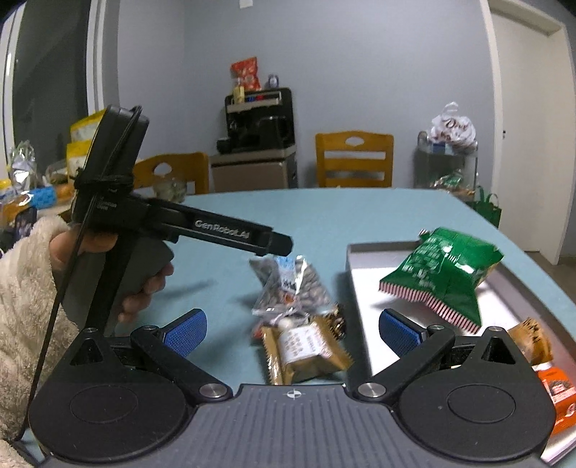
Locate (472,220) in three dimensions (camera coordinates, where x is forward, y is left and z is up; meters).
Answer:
(0.469, -0.376, 0.057)

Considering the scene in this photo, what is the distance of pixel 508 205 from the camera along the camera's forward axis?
4.705 ft

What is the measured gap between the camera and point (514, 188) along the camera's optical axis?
1370 millimetres

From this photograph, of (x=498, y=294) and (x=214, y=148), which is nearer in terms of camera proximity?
(x=498, y=294)

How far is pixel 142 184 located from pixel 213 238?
0.90 meters

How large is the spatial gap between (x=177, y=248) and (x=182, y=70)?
59.72 inches

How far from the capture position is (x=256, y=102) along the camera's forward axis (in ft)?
4.21

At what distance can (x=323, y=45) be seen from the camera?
117.9 cm

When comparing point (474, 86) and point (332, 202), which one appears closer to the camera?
point (332, 202)

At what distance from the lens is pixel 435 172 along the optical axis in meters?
1.32

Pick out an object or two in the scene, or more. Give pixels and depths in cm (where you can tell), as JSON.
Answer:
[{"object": "gold wrapped bar", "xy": [306, 351], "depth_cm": 19.0}, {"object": "shallow grey box", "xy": [364, 273], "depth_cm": 32.0}, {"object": "orange packet", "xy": [556, 392]}, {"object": "green snack bag", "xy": [441, 273], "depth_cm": 21.5}]

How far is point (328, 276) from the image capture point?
0.34 metres

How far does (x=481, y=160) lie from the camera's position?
1.29 metres

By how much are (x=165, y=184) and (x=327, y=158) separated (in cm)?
91.2

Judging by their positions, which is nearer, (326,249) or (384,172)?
(326,249)

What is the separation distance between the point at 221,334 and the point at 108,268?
0.432ft

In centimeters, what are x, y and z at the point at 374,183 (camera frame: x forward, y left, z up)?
(133.9, -42.7, 33.7)

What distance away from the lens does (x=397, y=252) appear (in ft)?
1.05
